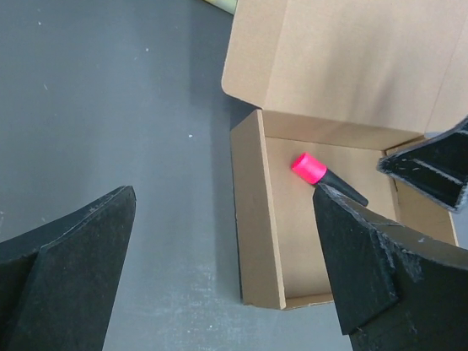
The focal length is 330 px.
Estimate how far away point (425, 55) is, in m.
0.38
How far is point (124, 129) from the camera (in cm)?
32.1
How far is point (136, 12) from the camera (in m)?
0.37
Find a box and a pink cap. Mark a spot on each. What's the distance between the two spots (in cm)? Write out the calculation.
Box: at (357, 47), depth ≈ 34.0 cm
Pink cap: at (307, 167), depth ≈ 38.0 cm
Difference in the image plane ≈ 13.3 cm
Depth difference = 38.0 - 34.0 = 4.0 cm
Distance = √(difference in the image plane² + depth difference²) = √(13.3² + 4.0²) = 13.9 cm
